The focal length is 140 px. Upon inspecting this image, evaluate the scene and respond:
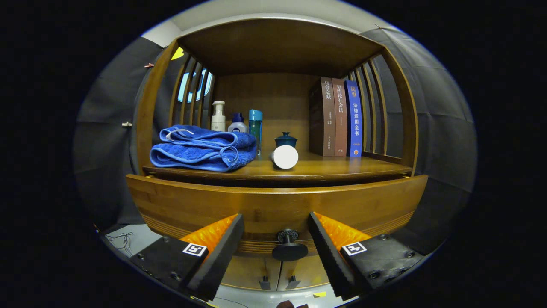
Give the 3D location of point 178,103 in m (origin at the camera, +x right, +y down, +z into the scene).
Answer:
(-0.267, -0.175, 0.283)

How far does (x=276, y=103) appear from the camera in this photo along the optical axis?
19.37 inches

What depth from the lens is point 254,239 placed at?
0.473ft

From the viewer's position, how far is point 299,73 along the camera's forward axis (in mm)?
476

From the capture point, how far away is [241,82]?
469 mm

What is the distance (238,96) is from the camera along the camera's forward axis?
1.571 feet

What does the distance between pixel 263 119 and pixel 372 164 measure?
40.2 centimetres

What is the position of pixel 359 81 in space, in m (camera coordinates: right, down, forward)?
(0.284, -0.309, 0.345)

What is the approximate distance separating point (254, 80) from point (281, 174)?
490 mm

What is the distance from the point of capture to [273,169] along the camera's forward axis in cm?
21.5

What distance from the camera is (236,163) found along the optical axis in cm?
19.2

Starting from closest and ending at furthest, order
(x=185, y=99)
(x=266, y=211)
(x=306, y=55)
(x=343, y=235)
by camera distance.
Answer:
1. (x=343, y=235)
2. (x=266, y=211)
3. (x=185, y=99)
4. (x=306, y=55)

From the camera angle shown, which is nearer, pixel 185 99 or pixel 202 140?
pixel 202 140

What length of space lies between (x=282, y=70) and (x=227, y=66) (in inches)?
8.65

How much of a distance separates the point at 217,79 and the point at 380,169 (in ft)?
2.104

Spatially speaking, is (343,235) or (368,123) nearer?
(343,235)

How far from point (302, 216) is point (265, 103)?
0.478m

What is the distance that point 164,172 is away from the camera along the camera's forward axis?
17.2 cm

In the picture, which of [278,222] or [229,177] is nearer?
[278,222]

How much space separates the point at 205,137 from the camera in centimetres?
21.4

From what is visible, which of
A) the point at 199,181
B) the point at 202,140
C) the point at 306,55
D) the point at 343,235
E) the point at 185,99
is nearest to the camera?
the point at 343,235

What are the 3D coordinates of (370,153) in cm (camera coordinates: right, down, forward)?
(27.5, -2.2, 34.4)

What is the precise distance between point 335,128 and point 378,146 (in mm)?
145
